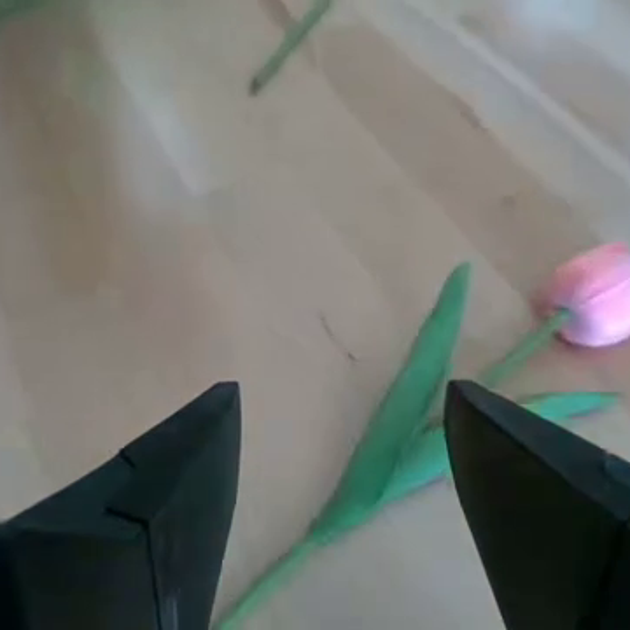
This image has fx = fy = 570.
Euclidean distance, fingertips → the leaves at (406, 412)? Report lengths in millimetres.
Distance is 98 millimetres.
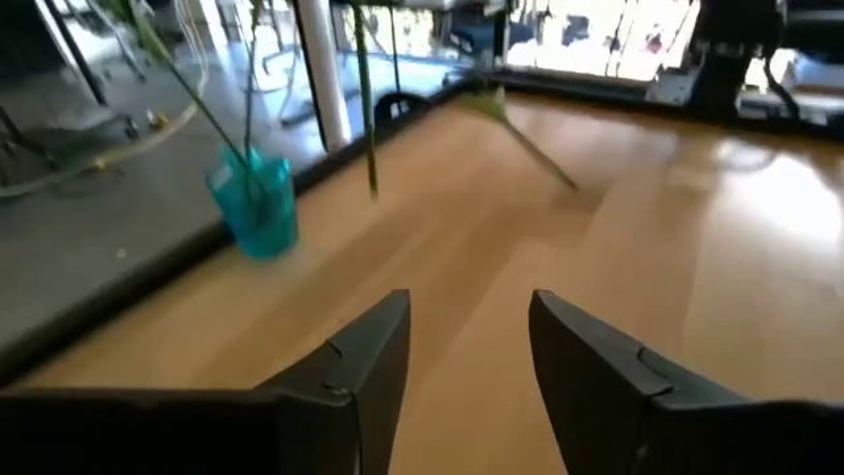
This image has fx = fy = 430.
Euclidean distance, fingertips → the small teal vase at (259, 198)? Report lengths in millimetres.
Distance is 293 millimetres.
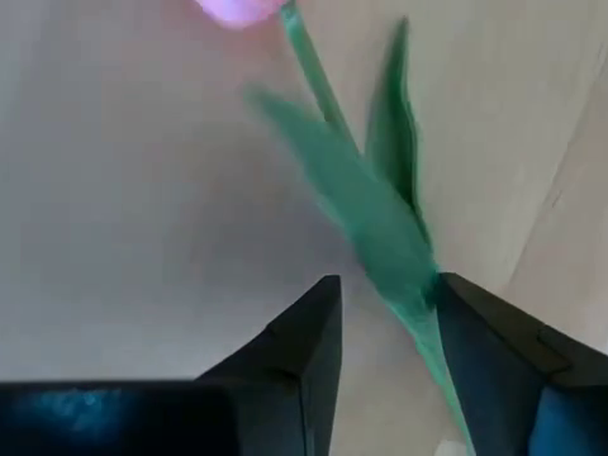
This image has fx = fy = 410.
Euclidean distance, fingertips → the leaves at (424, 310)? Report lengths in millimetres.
Distance is 17 millimetres.
